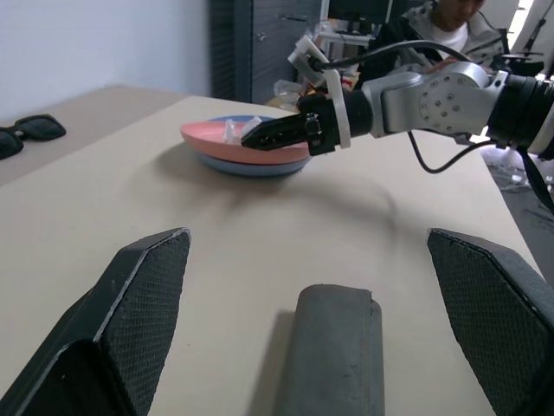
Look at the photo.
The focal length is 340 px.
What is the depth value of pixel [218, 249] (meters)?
0.329 meters.

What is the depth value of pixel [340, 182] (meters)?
0.459 meters.

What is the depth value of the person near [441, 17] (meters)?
1.105 meters.

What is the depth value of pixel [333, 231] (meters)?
0.366 meters.

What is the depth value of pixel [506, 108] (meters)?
0.310 meters.

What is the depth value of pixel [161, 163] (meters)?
0.472 meters.

